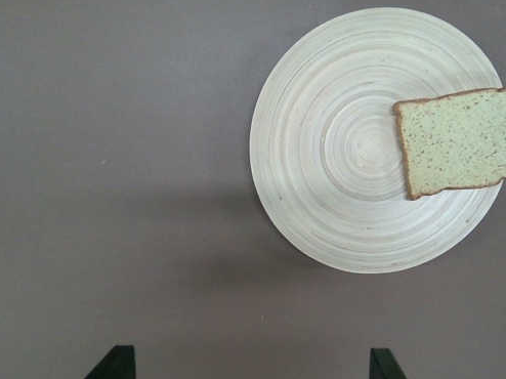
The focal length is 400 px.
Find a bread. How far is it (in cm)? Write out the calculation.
Location: (466, 139)
Opposite edges: (460, 92), (476, 187)
Span in the image = √((476 - 460)² + (187 - 92)²) = 96 px
Physical span ≈ 10.8 cm
Distance = focal length × physical span / span in the image = 400 × 10.8 / 96 = 45.0 cm
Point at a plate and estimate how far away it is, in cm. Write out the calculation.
Location: (325, 154)
Opposite edges: (375, 8), (375, 272)
Span in the image = 272 - 8 = 264 px
Physical span ≈ 29.9 cm
Distance = focal length × physical span / span in the image = 400 × 29.9 / 264 = 45.3 cm
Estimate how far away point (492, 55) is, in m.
0.47
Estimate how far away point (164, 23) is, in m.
0.45
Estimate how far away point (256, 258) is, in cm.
50.9
